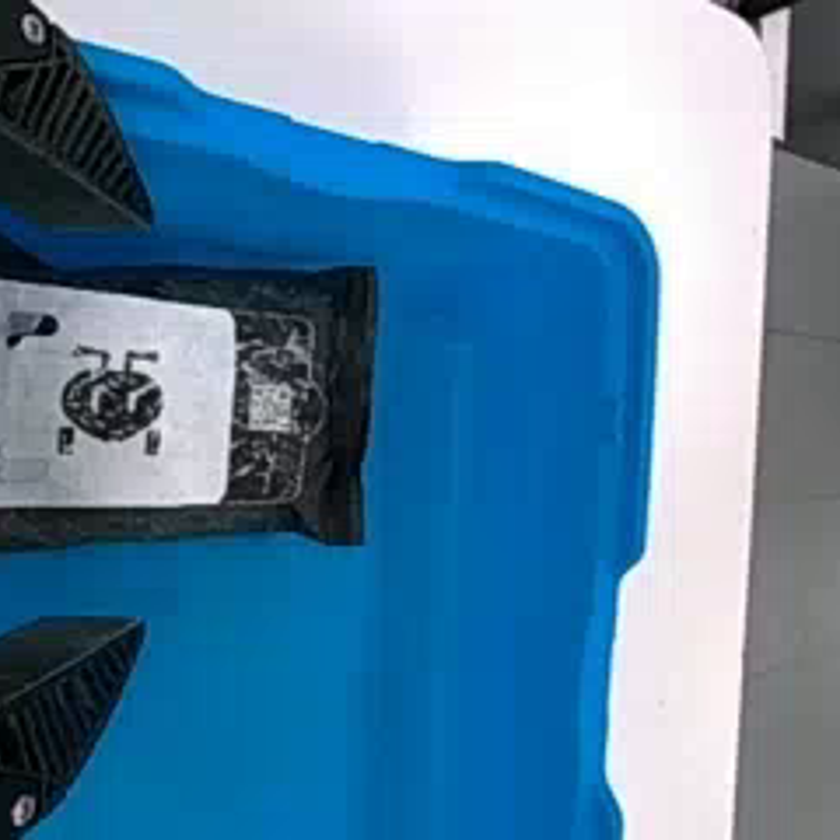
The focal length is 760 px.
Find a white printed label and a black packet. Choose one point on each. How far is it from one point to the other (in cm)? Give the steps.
White printed label: pixel (103, 369), depth ≈ 19.7 cm
Black packet: pixel (131, 407), depth ≈ 20.2 cm
Difference in the image plane ≈ 1.1 cm
Depth difference = 20.2 - 19.7 = 0.5 cm
Total distance = √(difference in the image plane² + depth difference²) = √(1.1² + 0.5²) = 1.2 cm
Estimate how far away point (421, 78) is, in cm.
29.6
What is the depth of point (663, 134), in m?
0.37
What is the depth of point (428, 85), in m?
0.30
